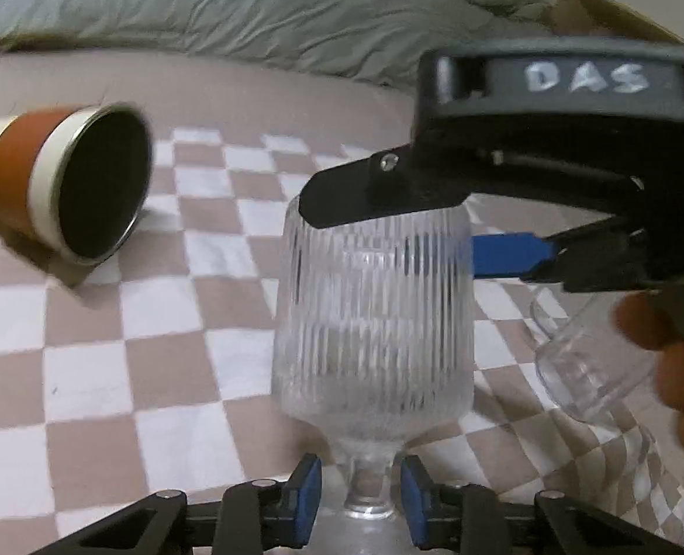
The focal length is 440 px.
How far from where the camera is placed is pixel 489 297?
320 millimetres

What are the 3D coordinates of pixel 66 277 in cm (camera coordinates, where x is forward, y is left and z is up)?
(19.3, 14.1, 0.7)

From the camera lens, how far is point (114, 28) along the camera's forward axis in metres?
0.641

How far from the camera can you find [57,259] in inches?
7.81

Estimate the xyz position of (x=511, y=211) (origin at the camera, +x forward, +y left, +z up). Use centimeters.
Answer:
(68.6, -27.8, 11.8)

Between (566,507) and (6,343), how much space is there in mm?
219

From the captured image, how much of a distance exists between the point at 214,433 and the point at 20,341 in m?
0.102

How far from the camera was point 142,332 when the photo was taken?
7.42 inches

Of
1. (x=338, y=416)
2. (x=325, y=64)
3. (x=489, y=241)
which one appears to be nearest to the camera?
(x=338, y=416)

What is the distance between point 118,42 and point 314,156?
2.000 feet

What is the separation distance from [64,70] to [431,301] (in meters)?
0.738

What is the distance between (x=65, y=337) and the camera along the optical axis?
0.170m

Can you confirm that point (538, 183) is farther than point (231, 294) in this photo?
No

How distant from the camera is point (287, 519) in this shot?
0.303 ft

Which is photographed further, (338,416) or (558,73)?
(338,416)

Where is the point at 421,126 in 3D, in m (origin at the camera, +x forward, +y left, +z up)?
(0.087, -0.016, 0.032)

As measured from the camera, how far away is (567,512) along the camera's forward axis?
0.076 m

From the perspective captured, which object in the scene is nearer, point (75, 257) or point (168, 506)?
point (168, 506)

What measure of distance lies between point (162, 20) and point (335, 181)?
81.1 centimetres

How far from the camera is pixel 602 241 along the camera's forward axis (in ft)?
0.462

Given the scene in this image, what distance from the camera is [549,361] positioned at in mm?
273

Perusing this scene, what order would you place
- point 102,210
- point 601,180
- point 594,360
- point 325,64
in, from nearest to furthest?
point 601,180 → point 102,210 → point 594,360 → point 325,64

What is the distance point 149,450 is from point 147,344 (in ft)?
0.172
